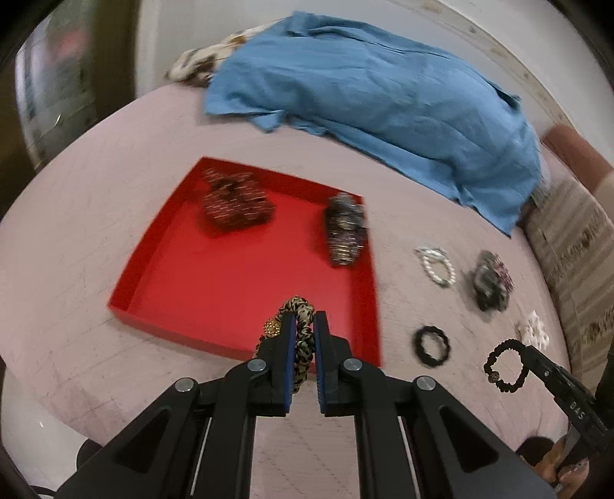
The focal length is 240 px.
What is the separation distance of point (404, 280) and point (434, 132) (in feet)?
1.36

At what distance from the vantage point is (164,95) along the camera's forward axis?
470mm

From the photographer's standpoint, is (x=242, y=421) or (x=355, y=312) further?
(x=355, y=312)

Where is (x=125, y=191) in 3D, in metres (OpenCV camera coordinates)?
(-0.257, -0.093, 0.255)

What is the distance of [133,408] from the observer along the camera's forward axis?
0.415 ft

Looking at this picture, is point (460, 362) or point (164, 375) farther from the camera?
point (460, 362)

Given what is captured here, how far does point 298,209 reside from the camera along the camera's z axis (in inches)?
12.40

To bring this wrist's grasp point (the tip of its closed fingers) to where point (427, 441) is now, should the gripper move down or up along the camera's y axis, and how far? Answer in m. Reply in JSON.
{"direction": "down", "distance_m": 0.017}

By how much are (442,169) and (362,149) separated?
0.23 meters

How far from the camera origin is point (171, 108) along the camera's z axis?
0.43 meters

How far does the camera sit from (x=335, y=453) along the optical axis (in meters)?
0.15

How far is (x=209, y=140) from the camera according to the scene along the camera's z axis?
376 mm

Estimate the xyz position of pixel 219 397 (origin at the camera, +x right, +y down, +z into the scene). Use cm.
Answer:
(-2.7, 4.4, 6.1)

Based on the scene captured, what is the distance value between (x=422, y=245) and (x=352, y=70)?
0.46m

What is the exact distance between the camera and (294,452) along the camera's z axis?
0.476ft

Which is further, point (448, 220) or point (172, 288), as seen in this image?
point (448, 220)

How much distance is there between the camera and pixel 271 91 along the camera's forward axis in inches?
17.71

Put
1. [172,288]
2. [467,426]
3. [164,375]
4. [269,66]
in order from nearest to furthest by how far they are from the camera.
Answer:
[467,426], [164,375], [172,288], [269,66]

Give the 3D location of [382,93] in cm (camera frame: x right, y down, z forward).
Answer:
(18.0, -37.8, 42.8)

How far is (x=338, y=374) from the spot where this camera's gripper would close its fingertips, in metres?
0.06

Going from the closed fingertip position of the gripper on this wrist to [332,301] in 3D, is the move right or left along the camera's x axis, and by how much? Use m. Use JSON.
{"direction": "right", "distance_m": 0.029}

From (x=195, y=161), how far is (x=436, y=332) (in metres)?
0.43

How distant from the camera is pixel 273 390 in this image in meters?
0.07

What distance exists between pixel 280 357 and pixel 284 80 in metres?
0.57

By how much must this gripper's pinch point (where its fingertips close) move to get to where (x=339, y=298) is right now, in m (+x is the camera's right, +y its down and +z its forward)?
(0.037, 0.010, 0.118)

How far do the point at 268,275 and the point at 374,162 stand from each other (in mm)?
396

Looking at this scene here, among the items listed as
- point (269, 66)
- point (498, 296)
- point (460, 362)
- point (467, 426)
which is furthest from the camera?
point (269, 66)
